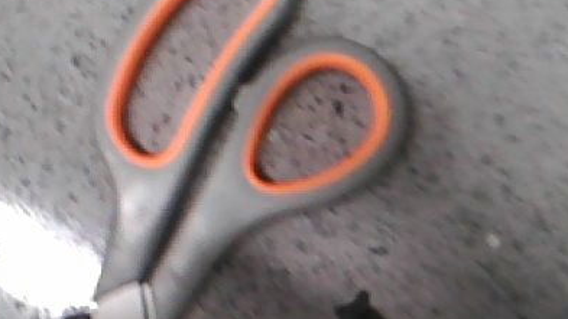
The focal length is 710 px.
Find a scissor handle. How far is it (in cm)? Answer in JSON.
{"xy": [152, 179], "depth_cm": 18.9}
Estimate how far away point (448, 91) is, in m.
0.198
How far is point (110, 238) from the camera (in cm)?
19.2
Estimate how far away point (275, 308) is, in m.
0.194
